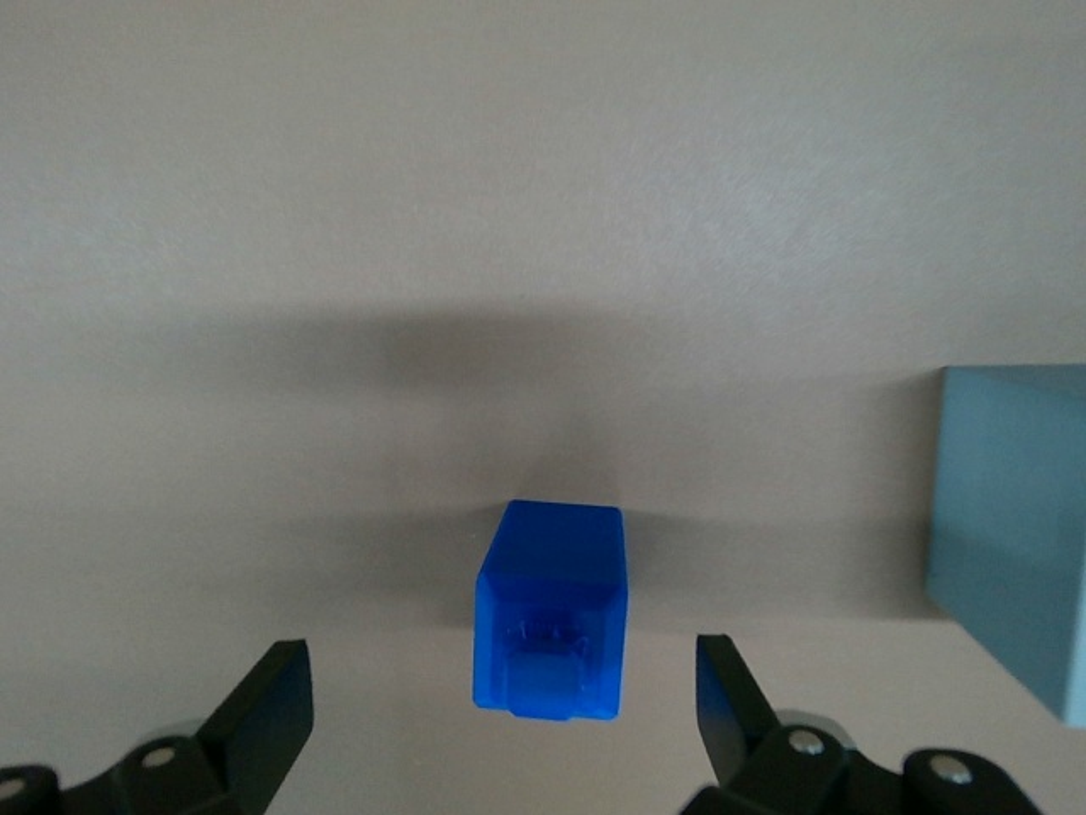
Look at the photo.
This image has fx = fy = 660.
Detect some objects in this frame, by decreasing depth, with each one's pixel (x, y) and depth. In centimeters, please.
1. blue block: [1007, 559], 19.7 cm
2. blue block: [552, 590], 18.8 cm

